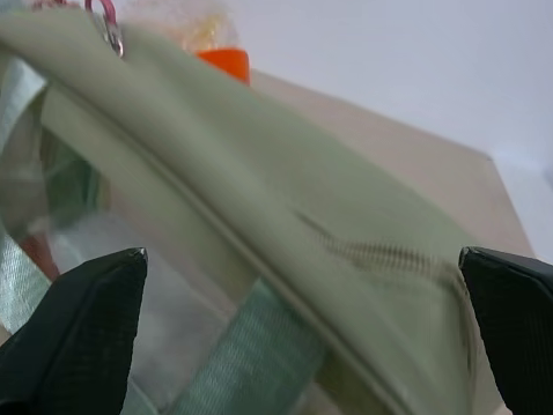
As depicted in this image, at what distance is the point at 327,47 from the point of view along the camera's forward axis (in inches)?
25.55

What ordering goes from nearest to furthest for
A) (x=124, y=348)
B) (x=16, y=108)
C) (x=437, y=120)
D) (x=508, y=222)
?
(x=124, y=348) < (x=16, y=108) < (x=508, y=222) < (x=437, y=120)

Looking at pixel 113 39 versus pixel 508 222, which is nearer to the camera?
pixel 113 39

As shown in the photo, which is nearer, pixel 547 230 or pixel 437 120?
pixel 547 230

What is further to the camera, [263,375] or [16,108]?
[16,108]

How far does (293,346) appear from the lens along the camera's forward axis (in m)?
0.10

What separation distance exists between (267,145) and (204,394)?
63mm

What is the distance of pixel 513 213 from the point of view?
1.726 feet

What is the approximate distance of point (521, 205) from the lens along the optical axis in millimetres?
550

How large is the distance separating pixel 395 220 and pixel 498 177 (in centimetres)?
54.6

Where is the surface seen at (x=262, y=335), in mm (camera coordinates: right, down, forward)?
(-3, 27, 96)

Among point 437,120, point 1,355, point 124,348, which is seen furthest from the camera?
point 437,120

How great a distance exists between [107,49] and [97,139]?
0.03 m

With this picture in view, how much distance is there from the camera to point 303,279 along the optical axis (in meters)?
0.09

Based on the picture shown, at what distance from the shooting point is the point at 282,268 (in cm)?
9.4

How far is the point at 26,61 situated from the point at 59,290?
0.09m

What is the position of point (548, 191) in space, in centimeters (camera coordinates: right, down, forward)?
(40.7, -2.4, 69.5)

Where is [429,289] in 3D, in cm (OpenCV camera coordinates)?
(3.4, 1.8, 10.3)

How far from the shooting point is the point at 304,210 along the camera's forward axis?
106mm

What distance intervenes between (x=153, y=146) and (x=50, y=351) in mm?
62

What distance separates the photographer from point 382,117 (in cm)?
66.8

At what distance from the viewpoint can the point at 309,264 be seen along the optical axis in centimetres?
9.4

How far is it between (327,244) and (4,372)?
6.5cm
